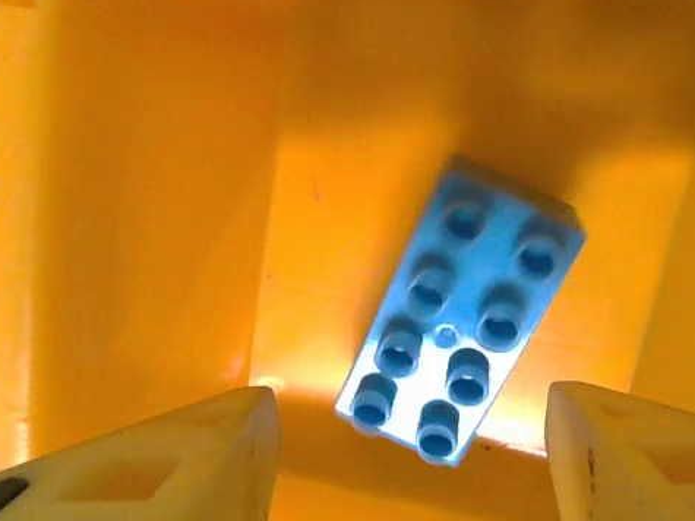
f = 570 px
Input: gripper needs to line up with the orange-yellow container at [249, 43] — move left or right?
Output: Left
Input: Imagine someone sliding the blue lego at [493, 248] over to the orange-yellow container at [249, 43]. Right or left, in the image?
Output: Left
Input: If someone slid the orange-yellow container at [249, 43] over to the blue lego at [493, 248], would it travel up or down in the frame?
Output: Down
